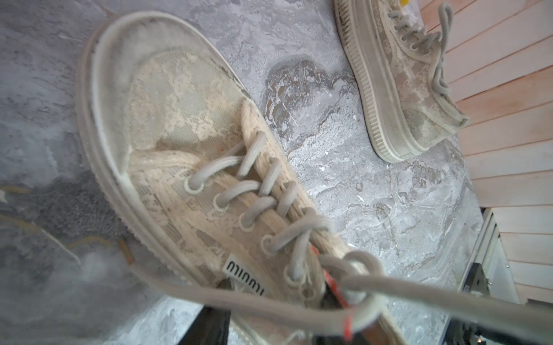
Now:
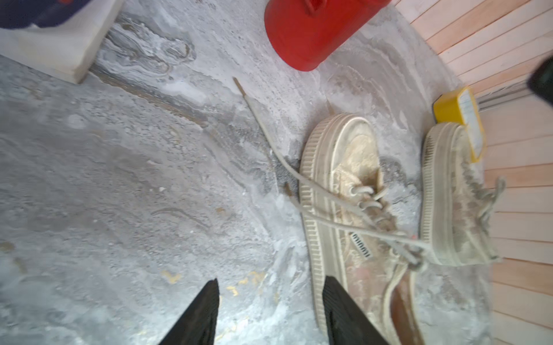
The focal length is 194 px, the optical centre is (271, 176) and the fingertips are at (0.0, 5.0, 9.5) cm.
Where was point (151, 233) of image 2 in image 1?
out of view
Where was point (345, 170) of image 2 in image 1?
[158, 151]
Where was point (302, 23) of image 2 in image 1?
out of view
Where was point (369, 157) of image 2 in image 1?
[215, 90]
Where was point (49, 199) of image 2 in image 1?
out of view
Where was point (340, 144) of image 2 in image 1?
[104, 106]
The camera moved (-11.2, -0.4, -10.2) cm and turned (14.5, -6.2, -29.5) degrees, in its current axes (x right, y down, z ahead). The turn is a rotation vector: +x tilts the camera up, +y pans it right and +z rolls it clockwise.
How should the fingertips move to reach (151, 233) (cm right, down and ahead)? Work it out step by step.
Match in image 1: out of view, so can't triangulate
Depth ~ 15.1 cm
Right of the camera ~ -9.4 cm
Down from the camera ~ 4.1 cm
From the fingertips = (right, down, depth) - fingertips = (-9.4, 4.1, 15.1) - (0.0, 5.0, 9.5) = (-9.4, -0.9, 5.6) cm
Would closing now pinch that exact spot? no
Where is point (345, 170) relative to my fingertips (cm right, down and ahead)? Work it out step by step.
Match in image 1: (158, 151)
Lens distortion: small
Without the rotation = (158, 151) rotated by (-14.5, 6.2, 29.5) degrees = (199, 155)
Disparity in x = 199 - 345 = -146 px
Pixels from centre = 199 - 271 = -72 px
Depth = (focal length * move right - pixels from centre * move ahead) / disparity = (194 * (-11.2) - (-72) * (-10.2)) / (-146) = (-2172.8 - 734.4) / (-146) = -2907.2 / (-146) = 19.9 cm
Right of the camera = (x - centre x) * depth / focal length = (345 - 271) * 19.9 / 194 = 7.6 cm
Down from the camera = (y - centre y) * depth / focal length = (170 - 176) * 19.9 / 194 = -0.6 cm
From the fingertips = (right, down, depth) - fingertips = (7.6, -0.6, 19.9) - (0.0, 5.0, 9.5) = (7.6, -5.6, 10.4) cm
Would closing now pinch that exact spot? no
